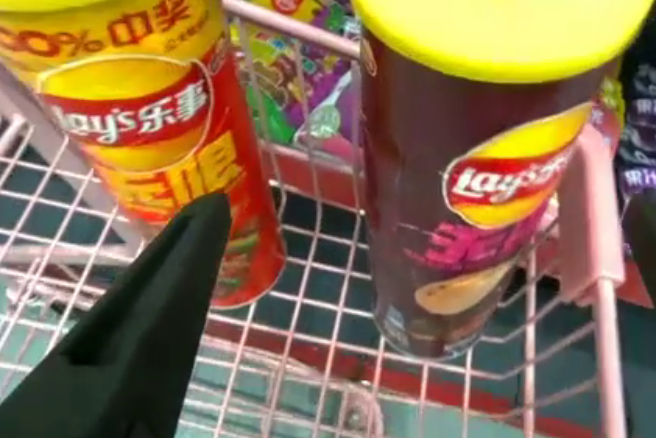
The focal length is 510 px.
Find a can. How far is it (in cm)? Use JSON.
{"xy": [97, 16], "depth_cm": 13.2}
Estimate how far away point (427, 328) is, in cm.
23.1
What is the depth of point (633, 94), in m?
0.556
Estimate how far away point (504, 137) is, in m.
0.129
